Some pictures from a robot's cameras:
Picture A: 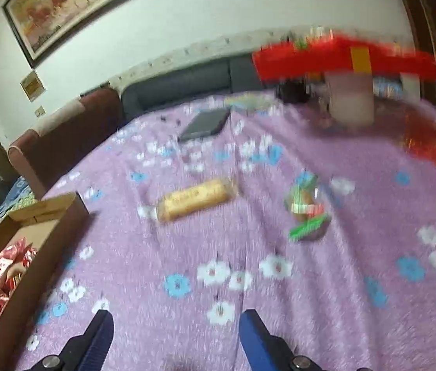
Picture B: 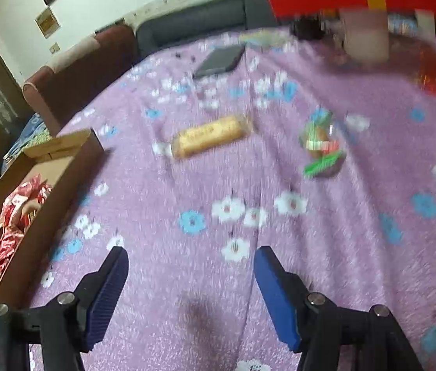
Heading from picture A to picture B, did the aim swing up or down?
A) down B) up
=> A
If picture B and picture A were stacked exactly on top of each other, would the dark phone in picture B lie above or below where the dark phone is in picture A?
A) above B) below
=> A
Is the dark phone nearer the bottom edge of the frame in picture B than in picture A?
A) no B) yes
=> A
